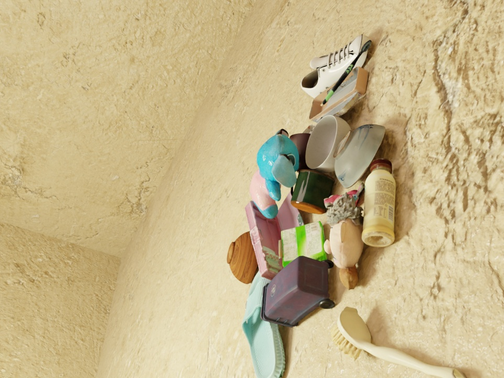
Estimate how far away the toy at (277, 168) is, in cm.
112.7
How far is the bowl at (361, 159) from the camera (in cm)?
97.9
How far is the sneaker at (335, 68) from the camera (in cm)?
125.4
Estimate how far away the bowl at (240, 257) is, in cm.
130.2
